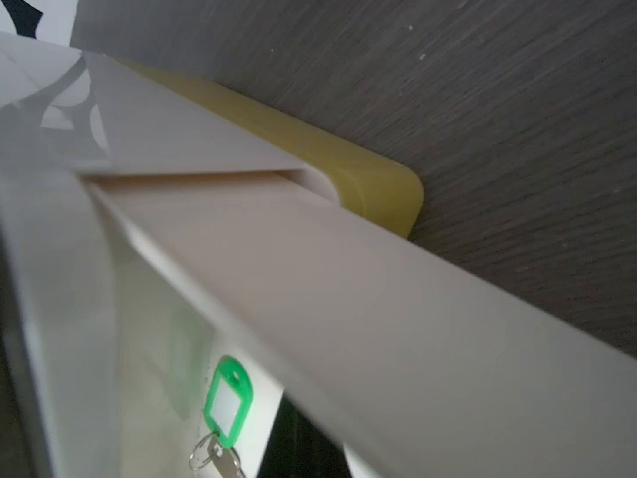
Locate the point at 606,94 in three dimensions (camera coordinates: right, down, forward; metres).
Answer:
(0.098, -0.046, 0.100)

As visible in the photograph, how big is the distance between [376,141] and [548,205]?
79 millimetres

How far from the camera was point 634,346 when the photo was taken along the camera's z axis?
108 millimetres

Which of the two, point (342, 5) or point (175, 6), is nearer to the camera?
point (342, 5)

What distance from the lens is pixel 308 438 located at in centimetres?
7.4

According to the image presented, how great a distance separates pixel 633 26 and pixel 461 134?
0.180ft

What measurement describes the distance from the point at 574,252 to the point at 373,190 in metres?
0.08

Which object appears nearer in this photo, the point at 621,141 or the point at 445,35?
the point at 621,141

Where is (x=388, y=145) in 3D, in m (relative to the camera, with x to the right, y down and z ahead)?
(0.036, -0.045, 0.151)

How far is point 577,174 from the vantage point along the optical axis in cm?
10.9

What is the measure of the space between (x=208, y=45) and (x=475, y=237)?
0.23m

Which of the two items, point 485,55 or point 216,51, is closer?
point 485,55

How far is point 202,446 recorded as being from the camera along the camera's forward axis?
15.6 centimetres

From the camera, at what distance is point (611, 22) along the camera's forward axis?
0.317ft

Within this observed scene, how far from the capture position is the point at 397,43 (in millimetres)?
138

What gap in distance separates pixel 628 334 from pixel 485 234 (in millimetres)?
56

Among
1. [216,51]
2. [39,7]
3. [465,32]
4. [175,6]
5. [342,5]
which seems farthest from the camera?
[39,7]

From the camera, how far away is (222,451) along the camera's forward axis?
14.8 cm

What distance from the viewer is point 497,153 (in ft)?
0.40

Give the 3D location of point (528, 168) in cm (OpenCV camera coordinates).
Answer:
(8.3, -2.6, 11.7)

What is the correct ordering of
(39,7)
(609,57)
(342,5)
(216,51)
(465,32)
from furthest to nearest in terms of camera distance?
(39,7), (216,51), (342,5), (465,32), (609,57)

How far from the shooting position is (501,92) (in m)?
0.12

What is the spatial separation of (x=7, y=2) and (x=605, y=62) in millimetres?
625
